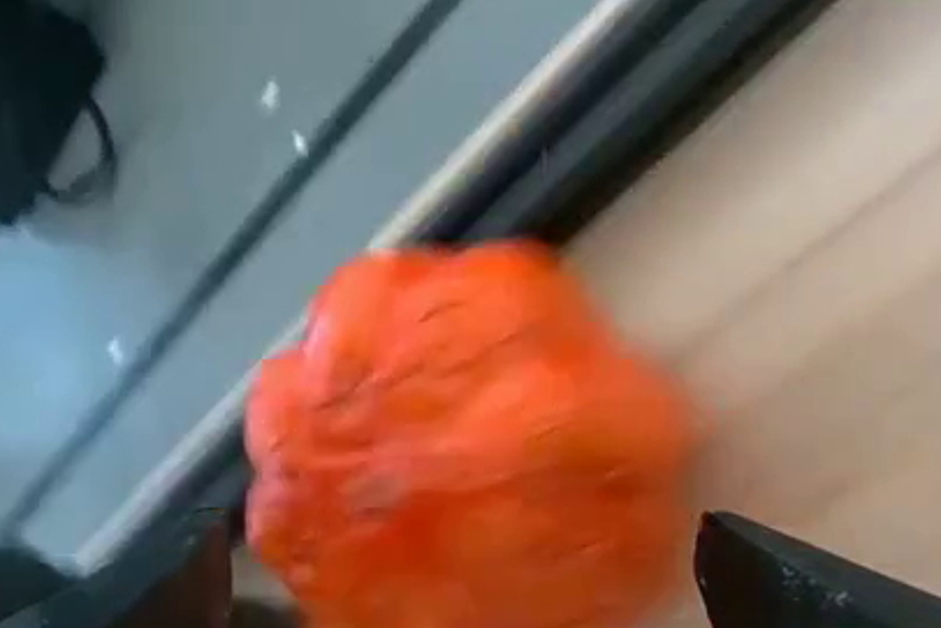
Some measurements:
the orange pumpkin depth:
112 mm
the orange pumpkin height off gripper centerline, wrist view:
up 12 mm
